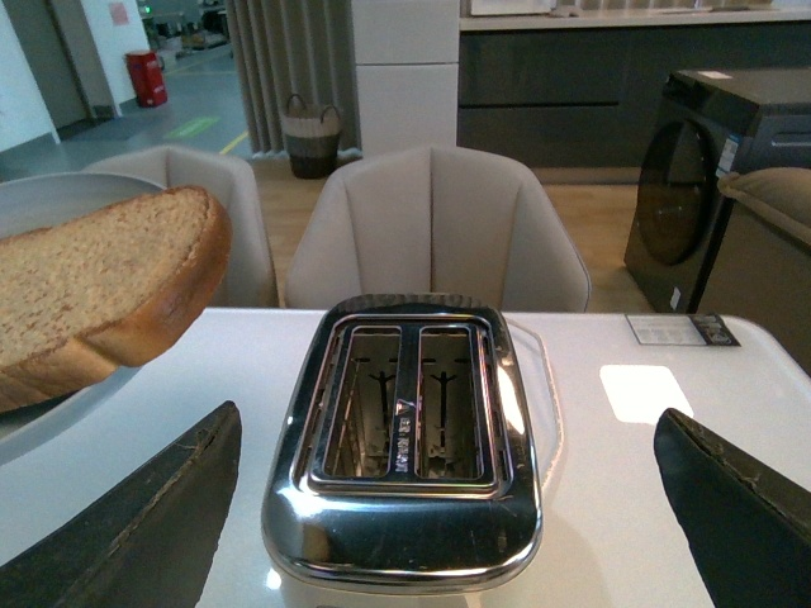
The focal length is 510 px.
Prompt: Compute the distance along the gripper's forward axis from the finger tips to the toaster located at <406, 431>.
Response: 15.3 cm

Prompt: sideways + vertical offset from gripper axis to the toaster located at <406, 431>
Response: Left 0.8 cm / down 14.8 cm

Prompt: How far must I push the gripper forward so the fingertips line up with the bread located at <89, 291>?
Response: 9.7 cm

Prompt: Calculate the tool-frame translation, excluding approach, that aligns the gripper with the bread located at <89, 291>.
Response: Left 13.2 cm / down 2.2 cm

